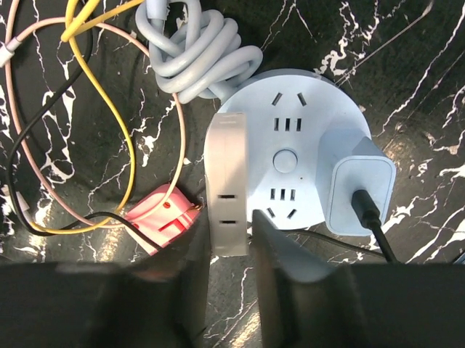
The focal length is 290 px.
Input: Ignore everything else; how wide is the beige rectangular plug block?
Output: 0.017 metres
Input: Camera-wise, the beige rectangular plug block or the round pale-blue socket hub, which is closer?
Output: the beige rectangular plug block
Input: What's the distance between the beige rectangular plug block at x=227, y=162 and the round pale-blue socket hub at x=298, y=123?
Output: 0.066 metres
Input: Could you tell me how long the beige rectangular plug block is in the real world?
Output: 0.067 metres
